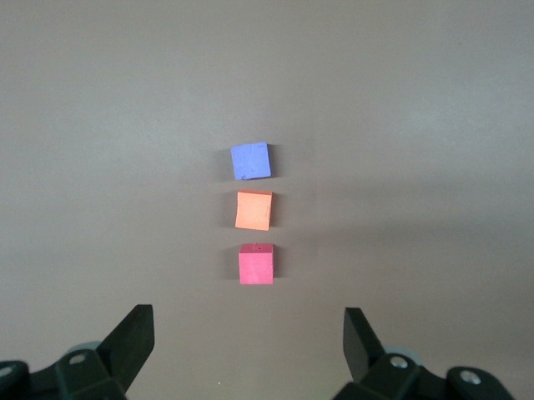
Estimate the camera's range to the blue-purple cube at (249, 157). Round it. approximately 22 inches
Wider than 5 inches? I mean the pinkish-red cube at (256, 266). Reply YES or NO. NO
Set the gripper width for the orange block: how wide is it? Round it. approximately 2 inches
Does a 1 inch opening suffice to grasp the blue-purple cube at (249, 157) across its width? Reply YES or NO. NO
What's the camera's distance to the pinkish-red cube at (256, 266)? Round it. approximately 23 inches
